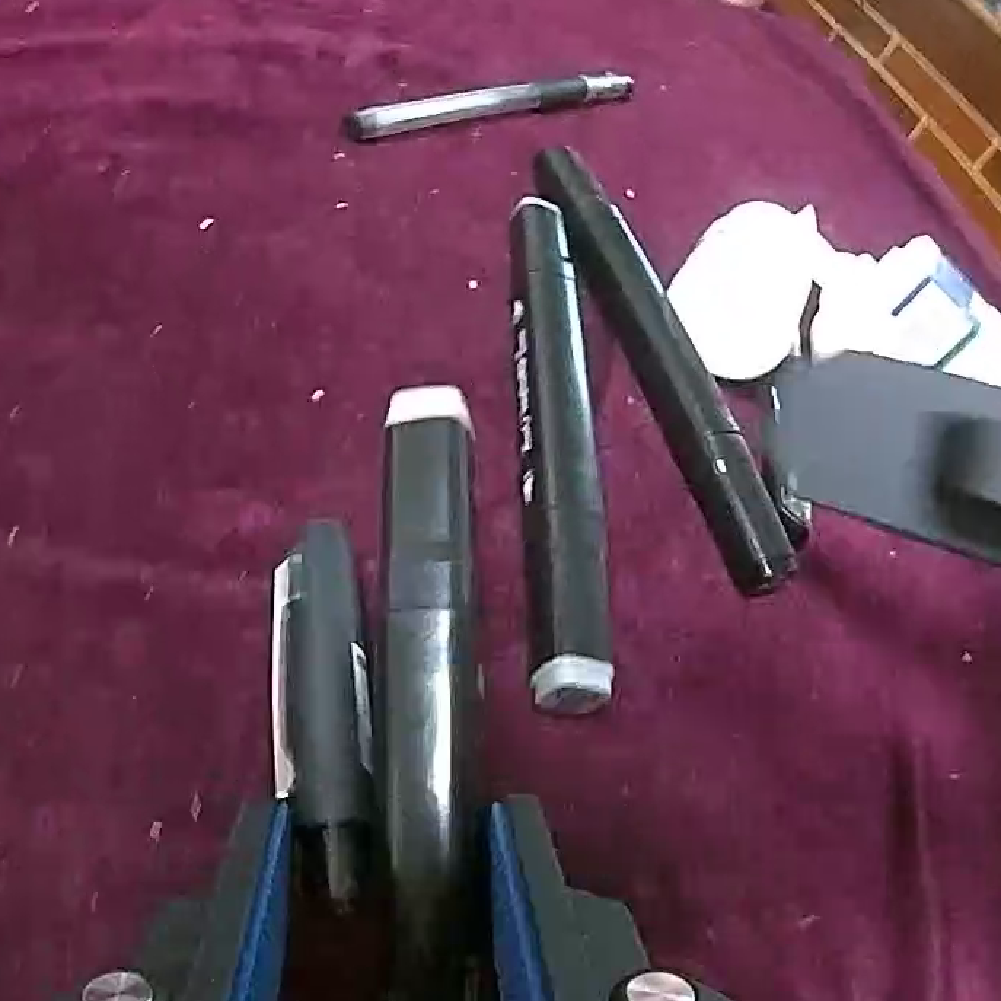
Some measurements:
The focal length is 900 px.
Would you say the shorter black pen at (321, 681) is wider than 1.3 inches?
No

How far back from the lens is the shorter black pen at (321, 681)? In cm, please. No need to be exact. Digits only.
13

